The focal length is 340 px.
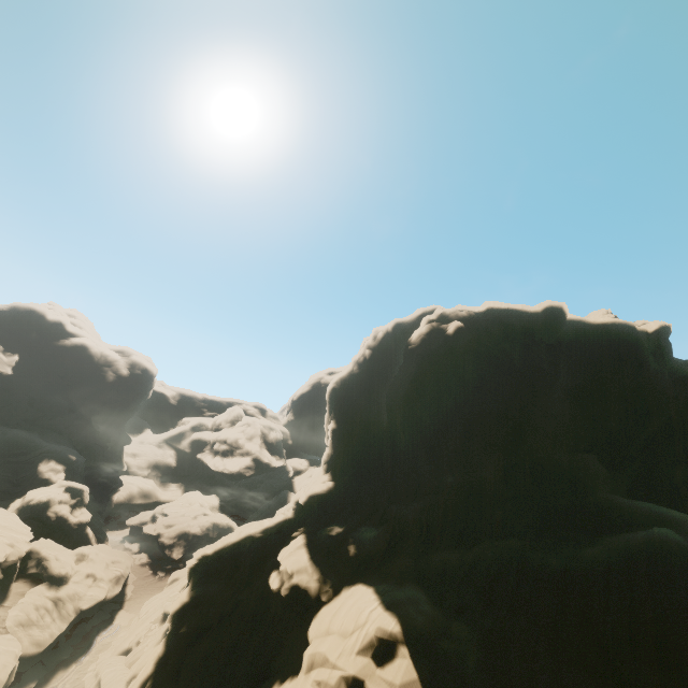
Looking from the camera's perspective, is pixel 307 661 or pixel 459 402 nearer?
pixel 307 661

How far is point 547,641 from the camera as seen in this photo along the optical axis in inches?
814

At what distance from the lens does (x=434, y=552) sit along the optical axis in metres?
27.5

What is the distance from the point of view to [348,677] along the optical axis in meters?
19.1

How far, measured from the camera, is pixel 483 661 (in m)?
19.8

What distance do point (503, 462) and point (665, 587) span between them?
1123 centimetres

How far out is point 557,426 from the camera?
1180 inches

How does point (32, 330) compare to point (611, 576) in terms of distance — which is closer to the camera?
point (611, 576)

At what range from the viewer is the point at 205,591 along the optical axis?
92.1 ft

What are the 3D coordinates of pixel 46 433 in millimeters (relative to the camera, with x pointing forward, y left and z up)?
(61406, 53059, -16023)

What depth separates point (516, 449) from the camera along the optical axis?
92.4 feet

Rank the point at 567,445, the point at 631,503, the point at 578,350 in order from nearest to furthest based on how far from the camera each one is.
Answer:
the point at 631,503 < the point at 567,445 < the point at 578,350

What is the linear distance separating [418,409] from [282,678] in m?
21.0

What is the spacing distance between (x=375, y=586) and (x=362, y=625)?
3.35m

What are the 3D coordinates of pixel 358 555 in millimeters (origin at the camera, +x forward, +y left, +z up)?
(27078, -1142, -16628)

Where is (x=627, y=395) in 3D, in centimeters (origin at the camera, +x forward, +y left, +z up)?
(3117, -2567, -463)

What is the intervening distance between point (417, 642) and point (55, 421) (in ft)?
242

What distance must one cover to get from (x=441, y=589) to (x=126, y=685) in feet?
90.8

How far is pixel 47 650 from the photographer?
34.9 meters

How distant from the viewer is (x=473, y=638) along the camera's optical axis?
819 inches

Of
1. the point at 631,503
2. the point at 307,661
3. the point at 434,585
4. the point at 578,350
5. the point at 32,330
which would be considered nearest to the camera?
the point at 307,661

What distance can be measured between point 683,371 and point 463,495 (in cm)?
2505

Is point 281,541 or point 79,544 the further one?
point 79,544
